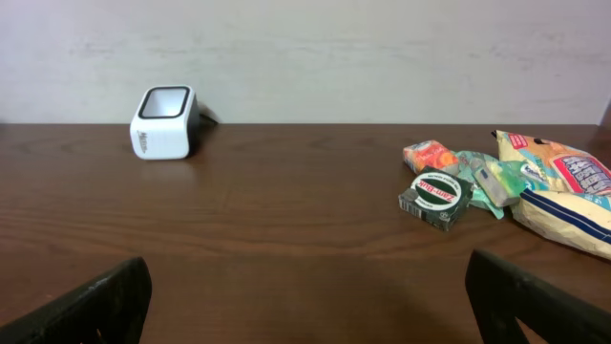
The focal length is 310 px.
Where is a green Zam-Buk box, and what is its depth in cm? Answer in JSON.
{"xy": [435, 199], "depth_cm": 35.7}
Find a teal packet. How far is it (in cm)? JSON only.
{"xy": [480, 201], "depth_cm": 38.1}
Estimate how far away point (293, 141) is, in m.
0.550
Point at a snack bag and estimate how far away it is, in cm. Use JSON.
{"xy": [574, 172], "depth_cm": 37.8}
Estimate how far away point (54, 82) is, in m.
0.594
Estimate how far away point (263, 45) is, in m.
0.550
